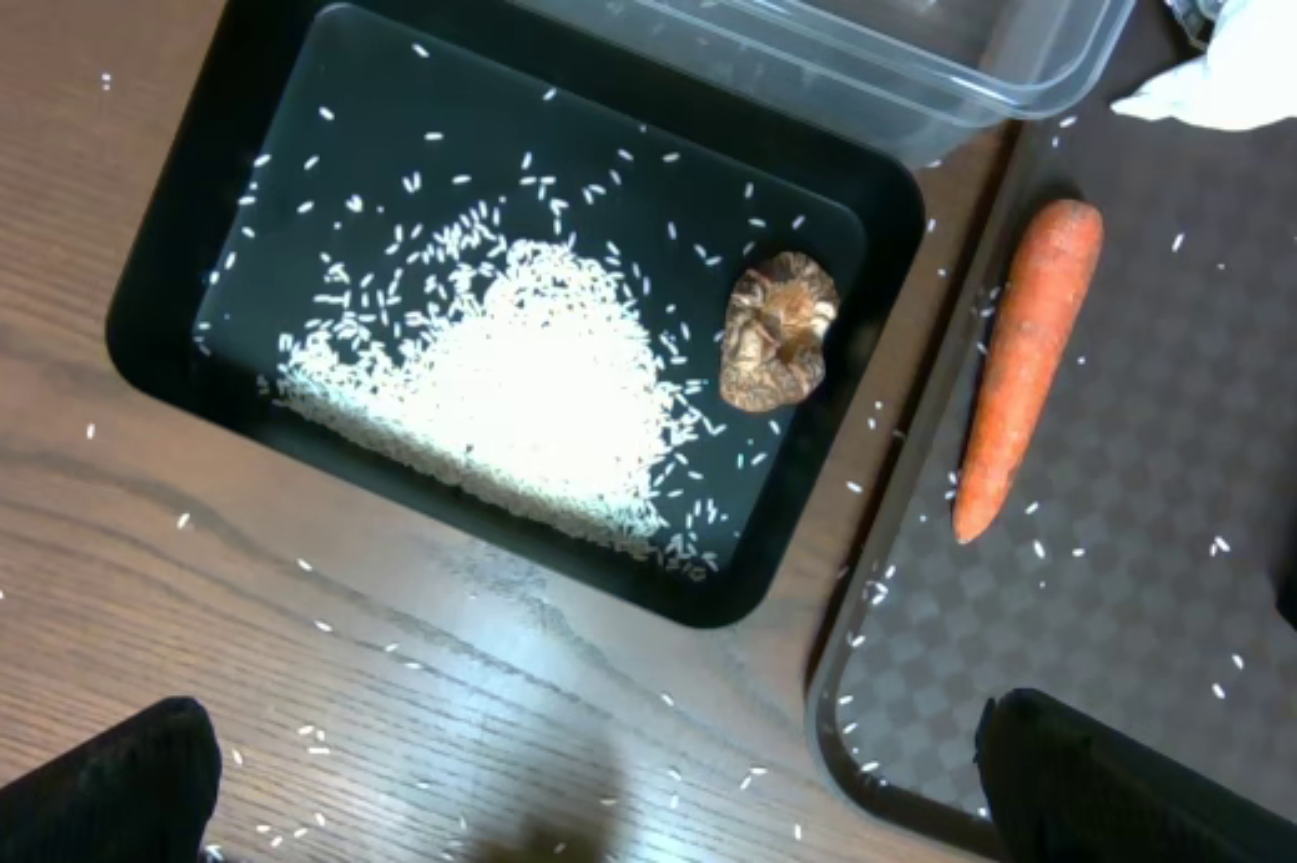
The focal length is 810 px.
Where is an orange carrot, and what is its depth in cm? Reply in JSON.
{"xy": [1061, 245], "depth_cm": 30.1}
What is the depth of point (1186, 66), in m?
0.299
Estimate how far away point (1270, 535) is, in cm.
32.4
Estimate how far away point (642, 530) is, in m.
0.337
